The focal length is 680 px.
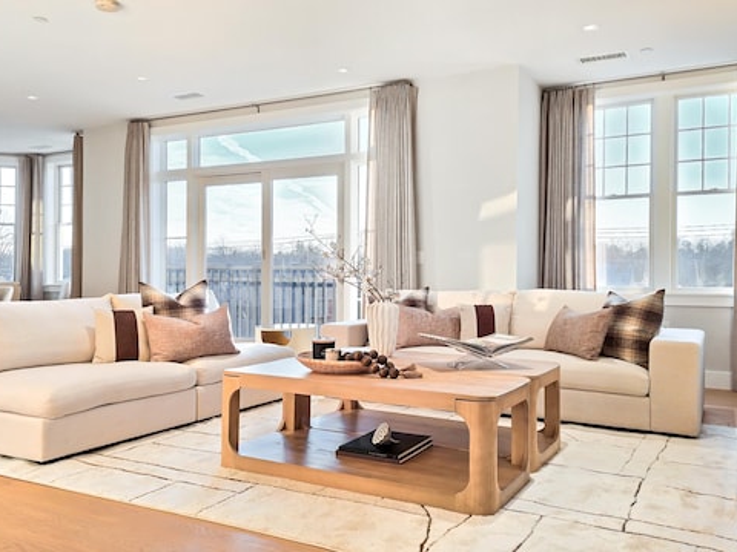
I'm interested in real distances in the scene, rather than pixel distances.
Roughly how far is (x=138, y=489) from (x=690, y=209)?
4952 mm

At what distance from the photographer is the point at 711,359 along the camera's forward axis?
18.2 ft

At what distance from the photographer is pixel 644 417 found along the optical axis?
3.82m

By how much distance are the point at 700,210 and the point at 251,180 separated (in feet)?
14.2

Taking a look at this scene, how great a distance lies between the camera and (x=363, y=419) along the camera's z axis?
371 centimetres

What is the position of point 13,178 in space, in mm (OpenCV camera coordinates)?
(-5026, -1379, 9593)

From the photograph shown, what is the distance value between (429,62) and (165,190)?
367 cm

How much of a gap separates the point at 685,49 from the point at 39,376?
4.90m

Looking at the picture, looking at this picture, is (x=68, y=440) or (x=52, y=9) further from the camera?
(x=52, y=9)

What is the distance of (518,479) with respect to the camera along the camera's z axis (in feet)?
9.07

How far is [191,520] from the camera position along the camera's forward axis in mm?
2450

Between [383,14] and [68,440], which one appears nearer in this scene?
[68,440]

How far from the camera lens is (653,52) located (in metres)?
5.15

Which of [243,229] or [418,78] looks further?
[243,229]

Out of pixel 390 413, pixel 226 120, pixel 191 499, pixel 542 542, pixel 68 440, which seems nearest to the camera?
pixel 542 542

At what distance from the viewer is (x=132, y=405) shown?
353 centimetres

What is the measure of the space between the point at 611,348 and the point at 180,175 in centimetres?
521

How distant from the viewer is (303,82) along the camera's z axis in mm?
6073

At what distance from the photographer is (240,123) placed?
23.1 feet

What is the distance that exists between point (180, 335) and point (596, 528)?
2632 mm

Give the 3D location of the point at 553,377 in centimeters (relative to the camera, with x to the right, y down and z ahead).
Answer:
(89, 49, 326)

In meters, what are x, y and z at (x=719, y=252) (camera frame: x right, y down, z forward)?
(2.93, -0.20, 5.64)

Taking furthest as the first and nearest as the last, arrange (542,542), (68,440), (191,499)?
1. (68,440)
2. (191,499)
3. (542,542)
